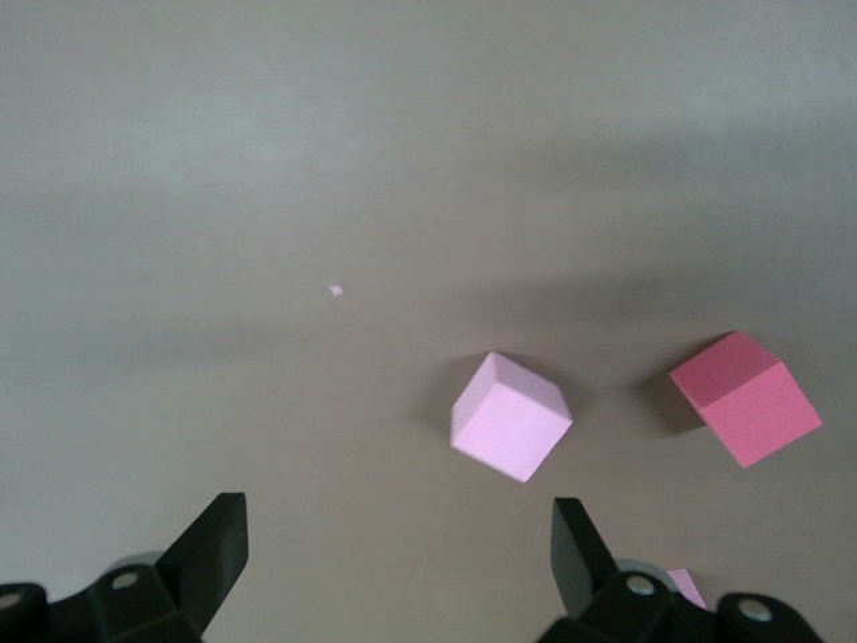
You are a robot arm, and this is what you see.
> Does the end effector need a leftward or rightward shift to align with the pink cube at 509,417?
right
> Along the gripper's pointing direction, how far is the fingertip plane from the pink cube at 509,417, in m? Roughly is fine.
0.20
